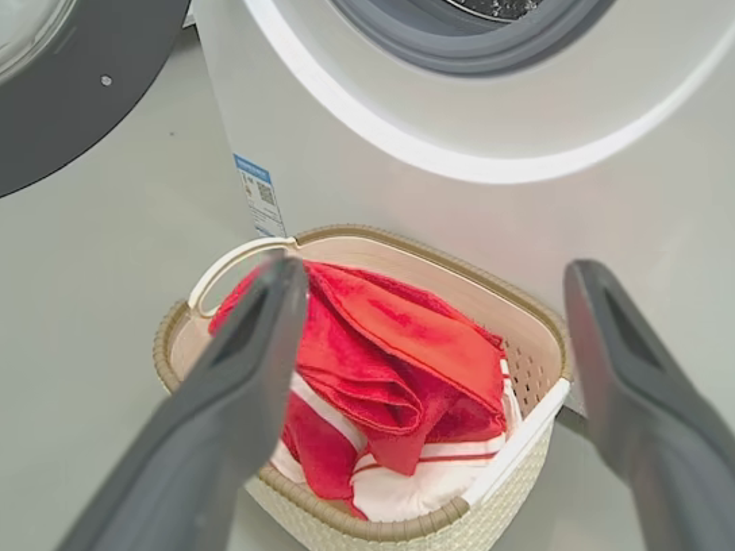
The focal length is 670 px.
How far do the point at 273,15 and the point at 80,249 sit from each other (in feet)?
1.691

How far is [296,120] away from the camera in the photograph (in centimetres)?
61.1

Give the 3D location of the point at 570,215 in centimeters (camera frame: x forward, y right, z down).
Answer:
(45.3, 14.0, -4.2)

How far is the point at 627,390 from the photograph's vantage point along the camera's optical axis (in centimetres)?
8.5

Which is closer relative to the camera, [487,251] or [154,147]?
[487,251]

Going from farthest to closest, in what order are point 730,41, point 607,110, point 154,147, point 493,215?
point 154,147, point 493,215, point 607,110, point 730,41

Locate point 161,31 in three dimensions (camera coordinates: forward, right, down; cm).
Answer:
(55.7, -17.2, -20.3)

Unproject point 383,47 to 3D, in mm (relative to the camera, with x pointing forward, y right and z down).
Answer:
(514, 10, -178)

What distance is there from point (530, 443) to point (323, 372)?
5.55 inches

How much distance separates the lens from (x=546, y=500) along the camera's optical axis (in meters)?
0.542

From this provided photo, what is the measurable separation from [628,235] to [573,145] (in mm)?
72

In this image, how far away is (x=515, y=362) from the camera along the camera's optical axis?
0.506 meters

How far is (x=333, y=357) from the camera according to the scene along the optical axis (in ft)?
1.453

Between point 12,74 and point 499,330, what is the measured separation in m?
0.405

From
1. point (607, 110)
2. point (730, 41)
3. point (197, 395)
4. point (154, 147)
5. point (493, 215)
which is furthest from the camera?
point (154, 147)

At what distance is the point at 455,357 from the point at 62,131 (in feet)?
1.134

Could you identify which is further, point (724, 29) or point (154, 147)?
point (154, 147)

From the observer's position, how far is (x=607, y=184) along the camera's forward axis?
0.421 meters

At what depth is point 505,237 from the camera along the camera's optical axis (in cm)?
50.4

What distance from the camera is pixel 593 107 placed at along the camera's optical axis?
0.421 metres

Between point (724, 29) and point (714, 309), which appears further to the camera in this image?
point (714, 309)

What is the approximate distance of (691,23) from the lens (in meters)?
0.351

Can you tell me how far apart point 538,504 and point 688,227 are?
0.875ft
